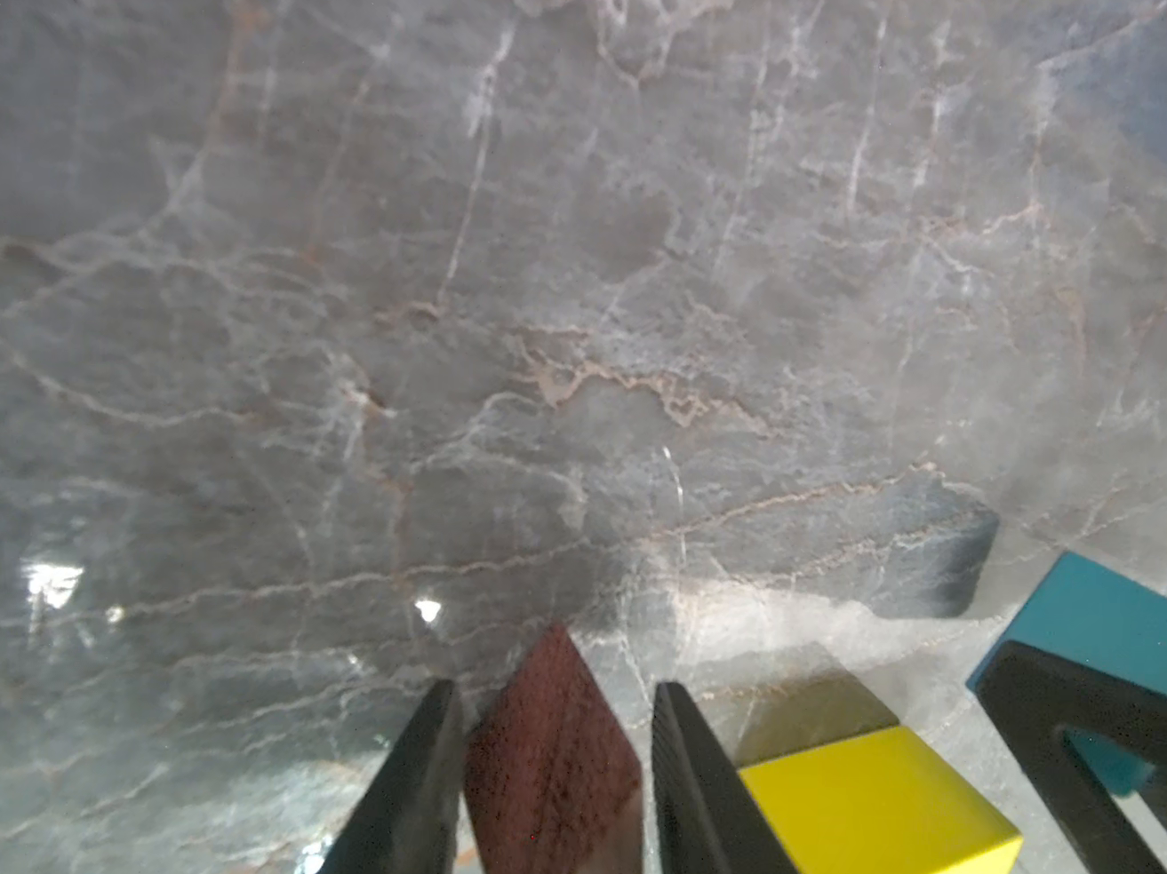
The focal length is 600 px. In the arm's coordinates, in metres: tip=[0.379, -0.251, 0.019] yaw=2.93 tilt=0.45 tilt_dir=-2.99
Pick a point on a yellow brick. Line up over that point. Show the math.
Yellow brick: at (898, 843)
Where the gripper would land: (548, 715)
Error right in the image ≈ 0.064 m
Error up in the image ≈ -0.037 m
Image right, in the arm's axes = (cos(yaw), sin(yaw)) = (cos(2.93), sin(2.93)) = (-0.978, 0.210)
Image up, in the arm's axes = (-sin(yaw), cos(yaw)) = (-0.210, -0.978)
Move = error right × image right + error up × image up = 0.064 × (-0.978, 0.210) + (-0.037) × (-0.210, -0.978) = (-0.055, 0.050) m
Goal = tip + move = (0.379, -0.251) + (-0.055, 0.050) = (0.324, -0.201) m
Length of the move = √((-0.055)² + 0.050²) = 0.074 m
Lined up to begin with (within 0.02 m)? 0.074 ≥ 0.02, so no
